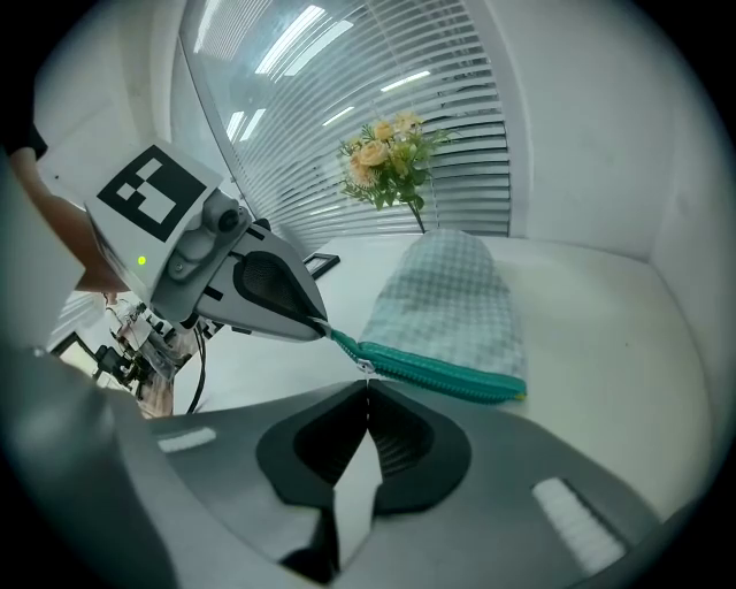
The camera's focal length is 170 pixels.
How far from the camera would you say the point at (524, 342) is? In cm, please. about 14.0 cm
So how far away from us is the checked pouch at (446, 292) in this picture? In cm, please. about 19.9 cm
What is the distance between the camera and the point at (307, 180)? In cm, please. about 50.3 cm
